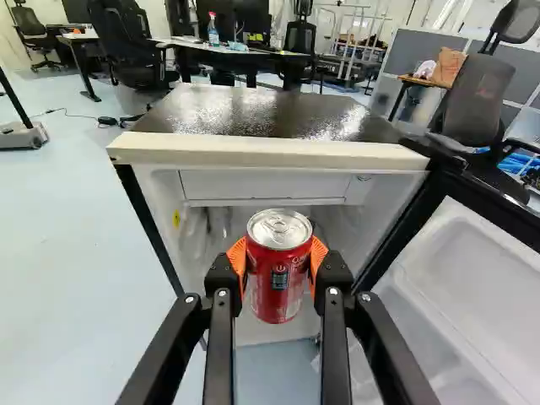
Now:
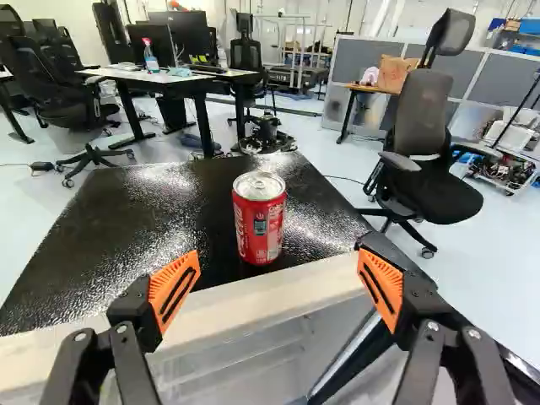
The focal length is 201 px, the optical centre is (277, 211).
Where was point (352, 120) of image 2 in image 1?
[398, 115]
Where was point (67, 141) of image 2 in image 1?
[131, 101]
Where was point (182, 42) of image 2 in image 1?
[243, 20]
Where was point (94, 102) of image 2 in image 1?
[160, 66]
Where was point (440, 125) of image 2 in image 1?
[494, 115]
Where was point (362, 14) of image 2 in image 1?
[425, 11]
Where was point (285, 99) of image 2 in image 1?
[331, 90]
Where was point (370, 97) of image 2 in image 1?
[423, 92]
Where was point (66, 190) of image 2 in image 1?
hidden
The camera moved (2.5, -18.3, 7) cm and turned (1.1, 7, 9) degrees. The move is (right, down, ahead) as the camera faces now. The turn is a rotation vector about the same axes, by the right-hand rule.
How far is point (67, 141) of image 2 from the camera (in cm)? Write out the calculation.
Same point in image 1: (131, 101)
Lens distortion: too large to triangulate
Depth ≈ 192.0 cm
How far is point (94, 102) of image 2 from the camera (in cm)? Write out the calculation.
Same point in image 1: (160, 66)
Lens distortion: too large to triangulate
Depth ≈ 143.8 cm
